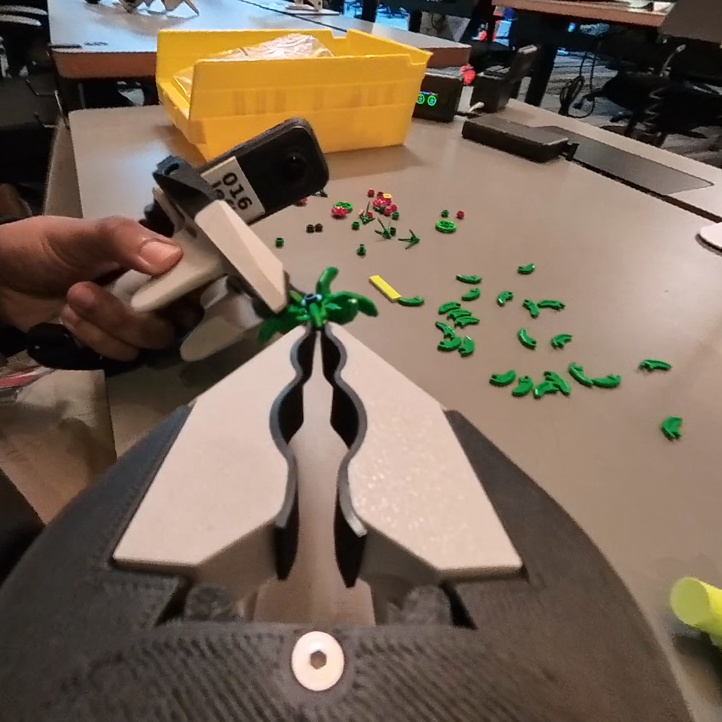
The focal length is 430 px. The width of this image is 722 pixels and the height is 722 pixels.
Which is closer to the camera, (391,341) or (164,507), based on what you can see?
(164,507)

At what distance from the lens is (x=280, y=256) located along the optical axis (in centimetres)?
34.9

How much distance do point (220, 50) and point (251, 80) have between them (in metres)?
0.208

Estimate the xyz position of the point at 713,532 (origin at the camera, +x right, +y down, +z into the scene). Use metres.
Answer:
(0.155, 0.076, 0.209)

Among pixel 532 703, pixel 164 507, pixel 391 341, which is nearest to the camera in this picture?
pixel 532 703

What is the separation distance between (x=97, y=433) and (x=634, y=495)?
0.278m

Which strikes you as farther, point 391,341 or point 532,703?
point 391,341

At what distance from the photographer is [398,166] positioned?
526mm

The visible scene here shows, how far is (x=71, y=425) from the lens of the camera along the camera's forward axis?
233mm

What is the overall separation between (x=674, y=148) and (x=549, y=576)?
3.586 meters

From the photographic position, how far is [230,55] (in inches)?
21.67

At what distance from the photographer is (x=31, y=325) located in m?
0.219

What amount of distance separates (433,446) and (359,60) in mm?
525

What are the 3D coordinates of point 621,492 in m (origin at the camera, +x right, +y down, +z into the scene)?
(0.122, 0.063, 0.219)

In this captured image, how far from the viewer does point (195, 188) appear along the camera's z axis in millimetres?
180

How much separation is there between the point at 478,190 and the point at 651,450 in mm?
344

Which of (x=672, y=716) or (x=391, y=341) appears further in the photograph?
(x=391, y=341)

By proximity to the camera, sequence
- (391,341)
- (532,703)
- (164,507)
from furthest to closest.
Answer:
(391,341)
(164,507)
(532,703)

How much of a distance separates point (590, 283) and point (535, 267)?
0.043 meters

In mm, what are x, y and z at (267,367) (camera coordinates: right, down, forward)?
(-24, 2, 106)

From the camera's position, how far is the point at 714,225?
0.459 m

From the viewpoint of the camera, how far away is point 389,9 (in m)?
4.433

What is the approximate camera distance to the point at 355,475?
7.9cm
